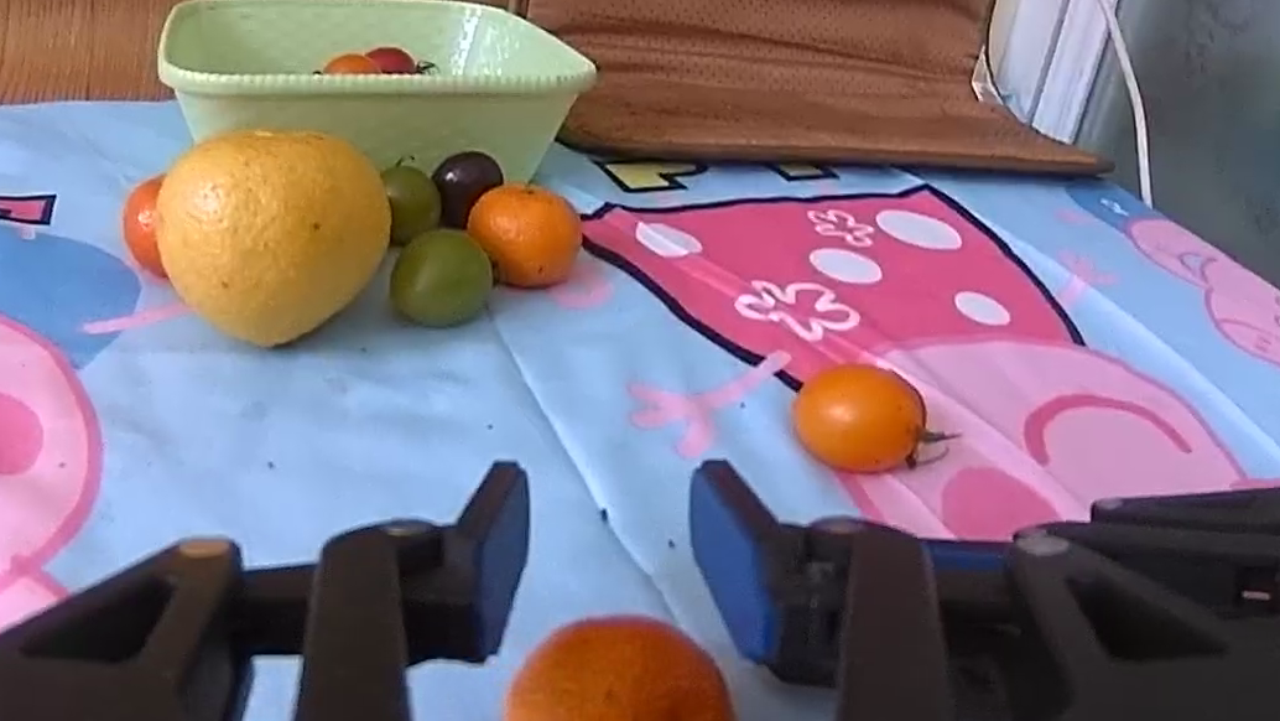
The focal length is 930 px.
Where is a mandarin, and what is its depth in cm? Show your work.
Location: (524, 234)
Edge pixels: (496, 190), (563, 282)
Span in pixels = √((563 - 496)² + (282 - 190)²) = 114 px
Physical span ≈ 3.7 cm
Distance = focal length × physical span / span in pixels = 930 × 3.7 / 114 = 30.2 cm
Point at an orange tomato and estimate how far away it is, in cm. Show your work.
Location: (858, 416)
Edge pixels: (791, 419), (927, 419)
Span in pixels = 927 - 791 = 136 px
Physical span ≈ 3.7 cm
Distance = focal length × physical span / span in pixels = 930 × 3.7 / 136 = 25.3 cm
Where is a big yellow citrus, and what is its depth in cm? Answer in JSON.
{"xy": [274, 234], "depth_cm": 21.8}
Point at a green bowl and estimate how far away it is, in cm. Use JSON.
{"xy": [379, 92], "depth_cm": 30.8}
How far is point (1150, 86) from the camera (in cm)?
61.1
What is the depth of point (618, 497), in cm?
22.2
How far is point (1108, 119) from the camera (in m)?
0.65
